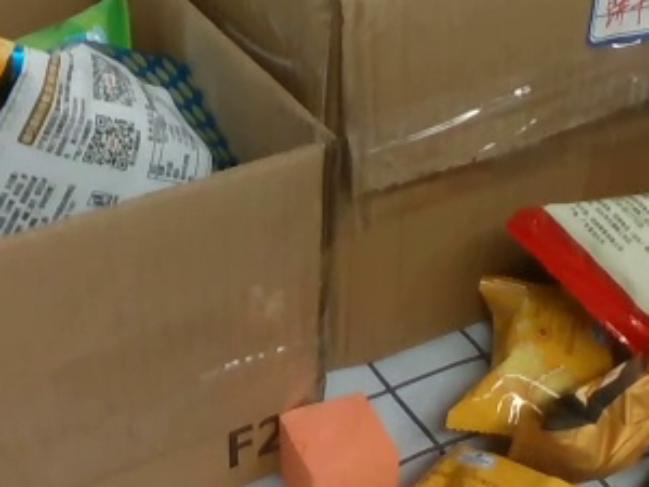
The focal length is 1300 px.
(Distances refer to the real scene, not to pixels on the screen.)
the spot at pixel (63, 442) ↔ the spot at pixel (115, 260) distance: 7.7 cm
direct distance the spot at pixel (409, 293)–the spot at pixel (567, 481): 11.4 cm
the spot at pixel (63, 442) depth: 45.5 cm
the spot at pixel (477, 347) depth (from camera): 59.4 cm
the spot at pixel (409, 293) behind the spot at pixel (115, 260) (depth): 14.7 cm
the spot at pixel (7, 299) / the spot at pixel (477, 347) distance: 25.3 cm
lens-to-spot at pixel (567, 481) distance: 49.3 cm
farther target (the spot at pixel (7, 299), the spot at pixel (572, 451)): the spot at pixel (572, 451)
